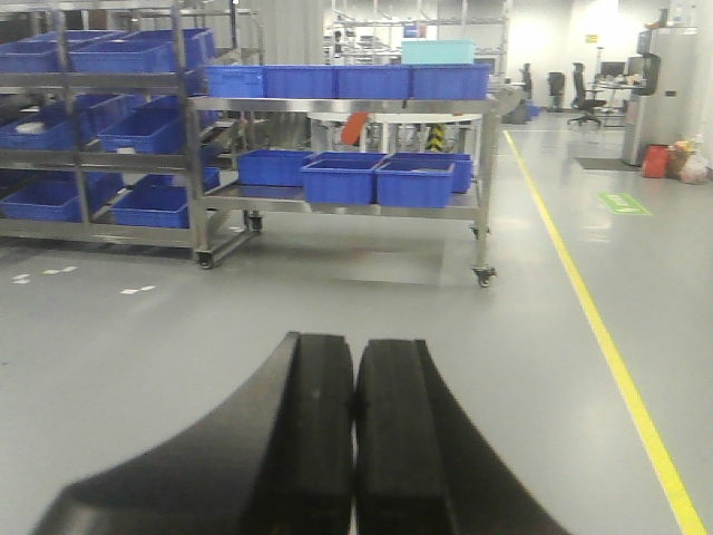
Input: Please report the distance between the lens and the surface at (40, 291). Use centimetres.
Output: The surface at (40, 291) sits about 256.9 centimetres away.
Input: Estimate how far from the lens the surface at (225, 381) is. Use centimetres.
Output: About 185.5 centimetres from the camera.
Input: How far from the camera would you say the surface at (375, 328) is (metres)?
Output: 2.184 metres.
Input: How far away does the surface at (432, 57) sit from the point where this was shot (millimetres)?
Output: About 2509 millimetres.
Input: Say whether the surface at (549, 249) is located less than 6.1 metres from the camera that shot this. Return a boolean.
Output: true
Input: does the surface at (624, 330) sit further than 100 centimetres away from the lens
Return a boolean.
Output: true
